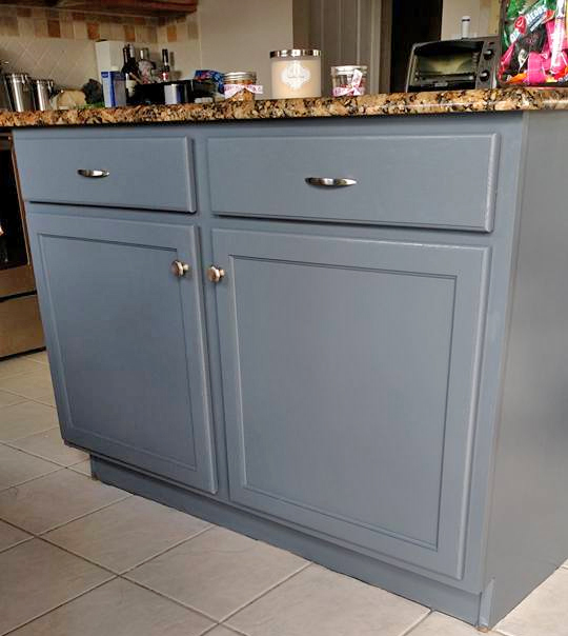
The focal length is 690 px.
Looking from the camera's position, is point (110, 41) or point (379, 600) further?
point (110, 41)

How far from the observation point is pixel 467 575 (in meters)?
1.31

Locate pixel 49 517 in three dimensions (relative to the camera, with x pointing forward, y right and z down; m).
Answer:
(1.84, -0.62, 0.53)

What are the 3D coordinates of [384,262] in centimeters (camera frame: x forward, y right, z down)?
(125, 18, -10)

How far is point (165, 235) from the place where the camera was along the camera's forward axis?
154 centimetres

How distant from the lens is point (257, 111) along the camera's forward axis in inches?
51.1

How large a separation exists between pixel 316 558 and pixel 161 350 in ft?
1.99

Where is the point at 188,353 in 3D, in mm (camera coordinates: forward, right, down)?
(1603, -221, 82)

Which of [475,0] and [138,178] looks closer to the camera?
[138,178]

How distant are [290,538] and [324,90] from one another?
2508 millimetres

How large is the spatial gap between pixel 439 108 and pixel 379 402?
21.8 inches

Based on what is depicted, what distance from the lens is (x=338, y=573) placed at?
5.12 ft

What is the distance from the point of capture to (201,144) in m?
1.43

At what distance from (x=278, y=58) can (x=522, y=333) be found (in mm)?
811

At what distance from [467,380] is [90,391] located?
1.07m

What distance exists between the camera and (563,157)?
118 centimetres

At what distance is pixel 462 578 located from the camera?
132 cm

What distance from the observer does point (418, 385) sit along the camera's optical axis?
1.28 m

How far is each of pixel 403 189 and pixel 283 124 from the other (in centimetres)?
28

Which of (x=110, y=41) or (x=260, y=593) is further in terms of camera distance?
(x=110, y=41)

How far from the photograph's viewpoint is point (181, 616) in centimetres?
144

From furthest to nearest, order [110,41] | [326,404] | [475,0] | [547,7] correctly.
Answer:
[110,41] → [475,0] → [326,404] → [547,7]

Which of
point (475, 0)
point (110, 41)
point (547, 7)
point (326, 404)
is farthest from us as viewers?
point (110, 41)
